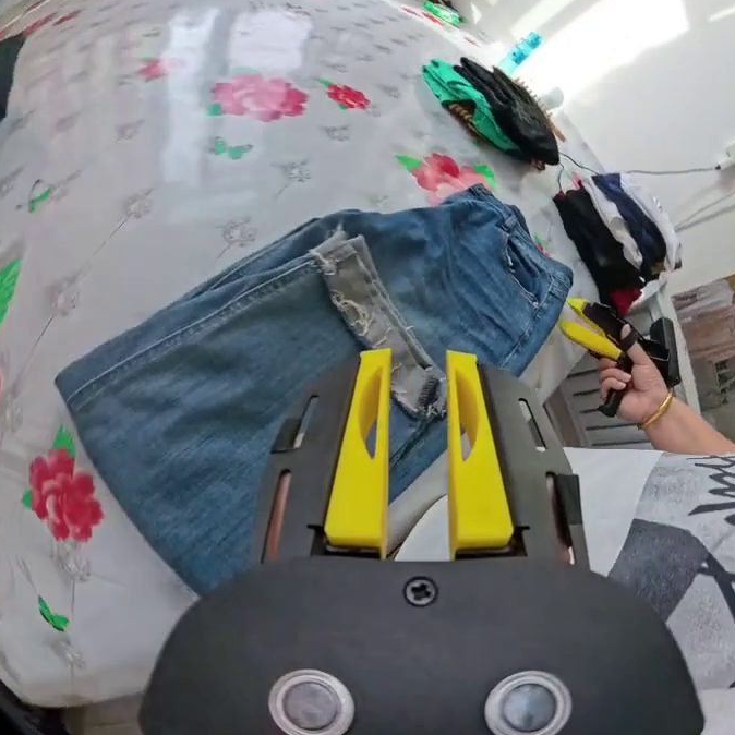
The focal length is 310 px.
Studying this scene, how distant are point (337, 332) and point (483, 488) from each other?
23.0cm

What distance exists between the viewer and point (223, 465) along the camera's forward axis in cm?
22.0

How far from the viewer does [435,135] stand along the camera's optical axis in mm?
462

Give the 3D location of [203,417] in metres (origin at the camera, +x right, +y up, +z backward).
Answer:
(-0.128, -0.038, -0.222)

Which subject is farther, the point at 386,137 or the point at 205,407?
the point at 386,137

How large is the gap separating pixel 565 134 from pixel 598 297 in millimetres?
777

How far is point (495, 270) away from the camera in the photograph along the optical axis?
37.2 centimetres

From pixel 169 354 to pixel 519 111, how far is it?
741mm

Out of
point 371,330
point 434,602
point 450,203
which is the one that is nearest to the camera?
point 434,602

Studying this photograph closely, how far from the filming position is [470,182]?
465 mm

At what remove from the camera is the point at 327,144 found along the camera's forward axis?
351 mm

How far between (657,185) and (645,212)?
2.254ft

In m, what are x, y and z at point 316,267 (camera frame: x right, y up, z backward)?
(-0.048, 0.090, -0.272)

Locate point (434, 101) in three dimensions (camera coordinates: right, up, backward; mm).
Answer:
(116, 571, -499)

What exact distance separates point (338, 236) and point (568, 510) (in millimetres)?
284

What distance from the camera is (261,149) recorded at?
1.008 feet

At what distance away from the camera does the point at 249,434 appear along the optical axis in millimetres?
235

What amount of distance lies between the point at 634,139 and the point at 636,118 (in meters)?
0.092

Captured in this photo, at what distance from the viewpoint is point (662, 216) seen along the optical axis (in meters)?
0.417

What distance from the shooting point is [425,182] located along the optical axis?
0.413 meters

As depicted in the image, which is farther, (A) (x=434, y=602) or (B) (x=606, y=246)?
(B) (x=606, y=246)

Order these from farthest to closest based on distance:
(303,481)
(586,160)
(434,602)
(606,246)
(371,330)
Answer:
(586,160) > (606,246) > (371,330) > (303,481) > (434,602)

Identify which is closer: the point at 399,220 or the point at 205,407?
the point at 205,407
